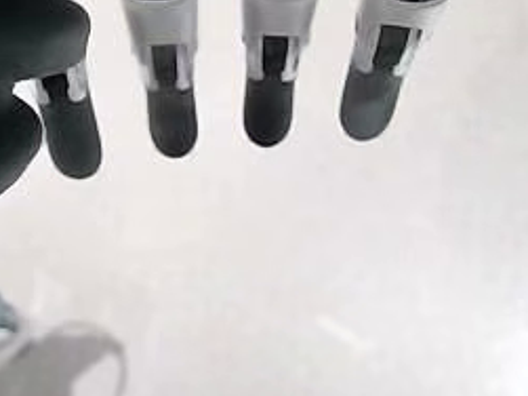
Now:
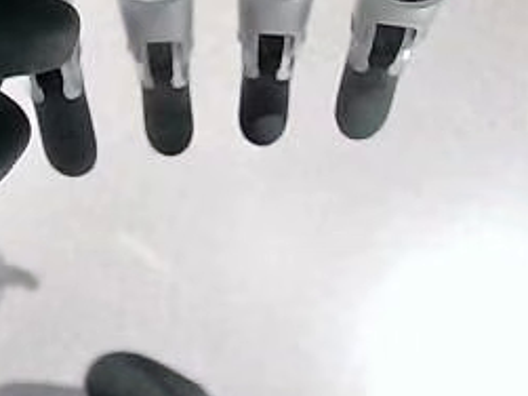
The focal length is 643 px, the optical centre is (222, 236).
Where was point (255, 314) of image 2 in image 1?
[450, 389]
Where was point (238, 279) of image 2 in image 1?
[428, 353]
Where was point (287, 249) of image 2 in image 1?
[475, 320]
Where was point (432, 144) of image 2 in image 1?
out of view
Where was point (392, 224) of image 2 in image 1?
out of view
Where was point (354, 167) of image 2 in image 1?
out of view
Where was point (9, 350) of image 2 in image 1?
out of view
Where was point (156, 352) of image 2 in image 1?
out of view
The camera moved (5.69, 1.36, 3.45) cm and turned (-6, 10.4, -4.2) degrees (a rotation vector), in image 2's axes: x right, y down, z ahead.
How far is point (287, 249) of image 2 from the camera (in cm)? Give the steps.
Match in image 1: (475, 320)
Lens distortion: small
Without the rotation = (475, 320) rotated by (6, -10.4, 4.2) degrees = (342, 263)
Disparity in x = 342 − 287 = 55 px
Pixels from centre = 342 − 222 = 120 px
Depth = (focal length × move right − pixels from centre × move ahead) / disparity = (643 × 5.69 − 120 × 3.45) / 55 = (3658.67 − 414) / 55 = 3244.67 / 55 = 59.0 cm
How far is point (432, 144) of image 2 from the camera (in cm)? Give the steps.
Match in image 1: out of view, so can't triangulate
Depth by eye ≈ 59.0 cm
